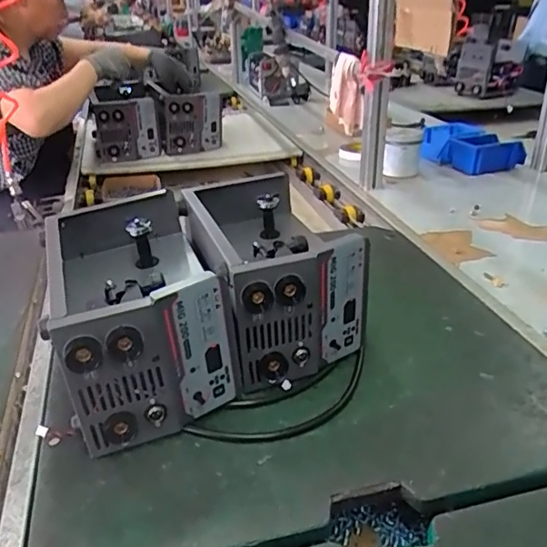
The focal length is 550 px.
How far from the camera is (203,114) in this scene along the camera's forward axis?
152.1cm

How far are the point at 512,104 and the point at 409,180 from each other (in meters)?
1.13

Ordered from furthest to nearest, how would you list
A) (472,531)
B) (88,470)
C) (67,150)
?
1. (67,150)
2. (88,470)
3. (472,531)

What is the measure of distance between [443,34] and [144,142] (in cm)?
85.7

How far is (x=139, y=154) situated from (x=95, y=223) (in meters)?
0.82

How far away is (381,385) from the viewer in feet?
2.11

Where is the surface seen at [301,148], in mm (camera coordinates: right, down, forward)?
(79, -355, 1572)

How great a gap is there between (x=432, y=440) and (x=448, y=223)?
64.9 centimetres

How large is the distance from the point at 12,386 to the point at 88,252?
0.644ft

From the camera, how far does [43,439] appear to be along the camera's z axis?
0.58 metres

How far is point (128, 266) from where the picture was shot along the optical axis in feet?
2.44

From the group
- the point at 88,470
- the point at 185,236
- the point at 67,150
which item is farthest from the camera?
the point at 67,150

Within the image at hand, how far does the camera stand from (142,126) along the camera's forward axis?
1486mm

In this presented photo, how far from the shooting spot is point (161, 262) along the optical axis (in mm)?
729

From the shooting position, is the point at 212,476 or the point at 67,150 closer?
the point at 212,476

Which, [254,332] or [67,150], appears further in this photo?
[67,150]

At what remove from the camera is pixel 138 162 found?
148.7cm

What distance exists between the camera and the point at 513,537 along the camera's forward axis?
1.613 feet

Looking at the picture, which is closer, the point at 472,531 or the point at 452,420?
the point at 472,531

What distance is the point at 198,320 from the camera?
1.809 feet

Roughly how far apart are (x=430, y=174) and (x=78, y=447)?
1057 millimetres

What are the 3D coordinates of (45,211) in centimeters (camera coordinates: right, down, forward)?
(-49.3, -13.5, 119.9)

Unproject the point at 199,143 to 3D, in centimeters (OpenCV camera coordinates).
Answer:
(-20.9, -36.8, 156.2)
